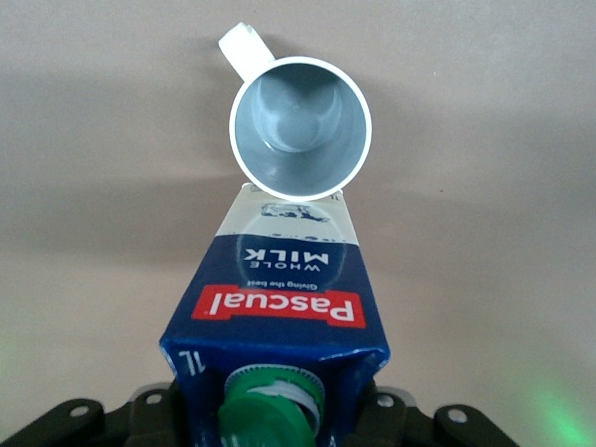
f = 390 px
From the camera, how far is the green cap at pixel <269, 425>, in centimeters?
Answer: 10.0 cm.
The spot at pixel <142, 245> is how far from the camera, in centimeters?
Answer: 35.9 cm.
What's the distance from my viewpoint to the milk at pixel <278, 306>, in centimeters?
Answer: 12.3 cm.
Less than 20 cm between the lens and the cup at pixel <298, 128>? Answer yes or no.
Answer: No.
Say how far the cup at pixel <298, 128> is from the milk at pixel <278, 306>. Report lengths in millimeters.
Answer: 221 mm.
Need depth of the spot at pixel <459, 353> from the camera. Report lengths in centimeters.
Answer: 42.6 cm.
